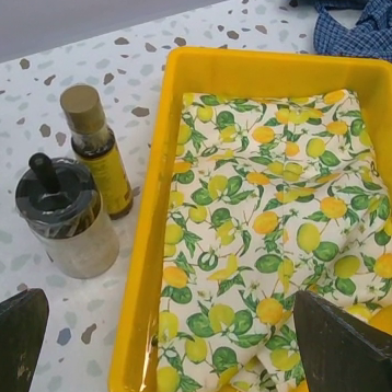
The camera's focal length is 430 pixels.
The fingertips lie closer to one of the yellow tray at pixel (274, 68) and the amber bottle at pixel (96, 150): the amber bottle.
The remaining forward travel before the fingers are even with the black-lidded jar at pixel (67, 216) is 139 mm.
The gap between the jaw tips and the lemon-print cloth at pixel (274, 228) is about 235 mm.
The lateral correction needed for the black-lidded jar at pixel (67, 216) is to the left.
